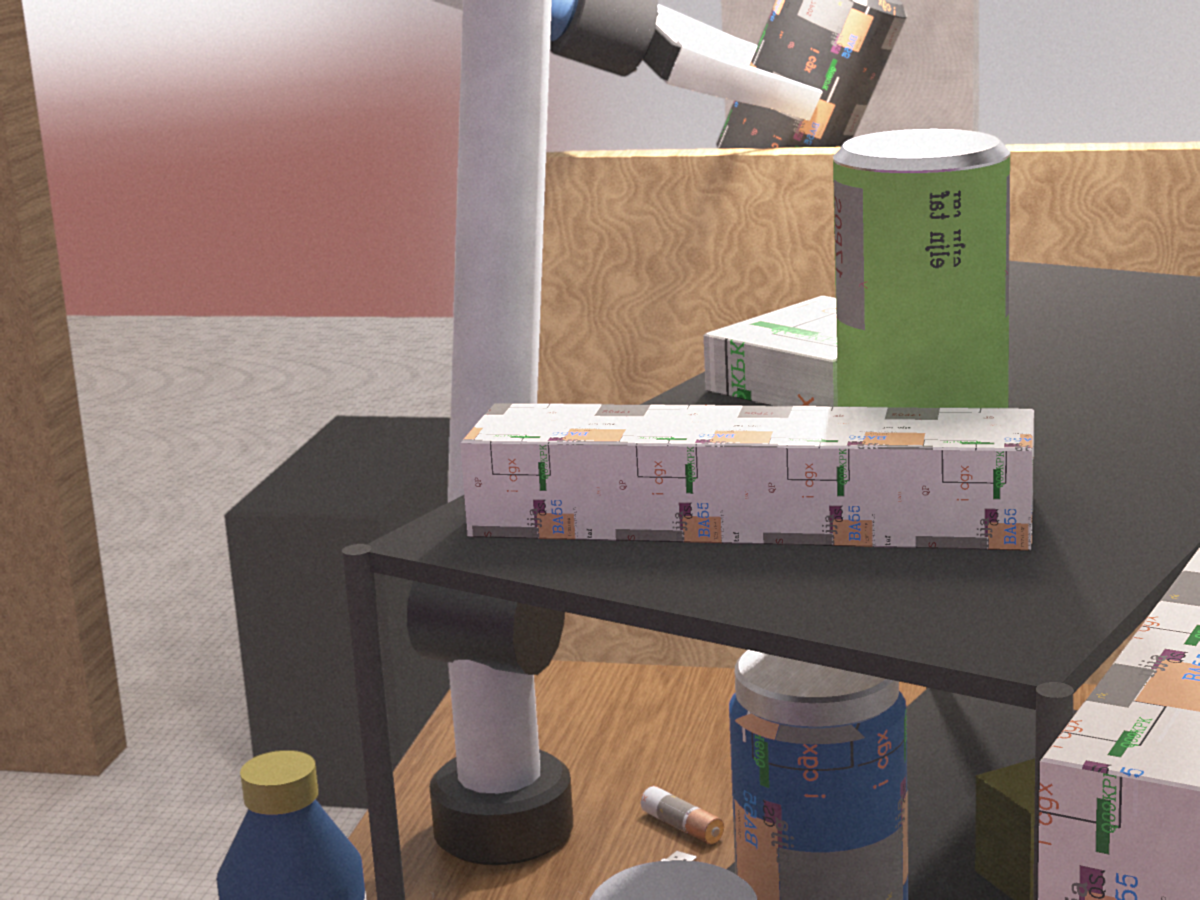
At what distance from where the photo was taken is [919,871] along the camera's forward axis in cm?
100.3

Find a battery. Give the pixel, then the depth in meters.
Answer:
[682,815], 1.061 meters

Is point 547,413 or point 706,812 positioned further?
point 706,812

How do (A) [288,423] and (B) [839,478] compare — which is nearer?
(B) [839,478]

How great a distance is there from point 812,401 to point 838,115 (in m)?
0.505

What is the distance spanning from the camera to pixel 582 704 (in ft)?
4.008

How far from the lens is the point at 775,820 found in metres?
0.908

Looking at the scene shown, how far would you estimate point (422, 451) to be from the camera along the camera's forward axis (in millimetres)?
3090

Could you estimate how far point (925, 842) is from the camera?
40.52 inches

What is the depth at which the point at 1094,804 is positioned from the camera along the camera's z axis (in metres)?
0.498

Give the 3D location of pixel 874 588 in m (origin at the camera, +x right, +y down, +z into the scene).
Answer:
(0.091, 0.046, 0.679)

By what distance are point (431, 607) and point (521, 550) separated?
298 mm

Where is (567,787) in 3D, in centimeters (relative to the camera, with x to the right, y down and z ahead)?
(-1.7, 17.4, 105.7)

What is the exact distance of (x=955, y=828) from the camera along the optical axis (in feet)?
3.415

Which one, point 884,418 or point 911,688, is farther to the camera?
point 911,688

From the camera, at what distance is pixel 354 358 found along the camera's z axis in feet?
17.526

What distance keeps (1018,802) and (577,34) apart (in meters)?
0.560

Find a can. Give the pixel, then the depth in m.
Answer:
(922, 270), 0.754 m

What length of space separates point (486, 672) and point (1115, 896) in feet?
1.817
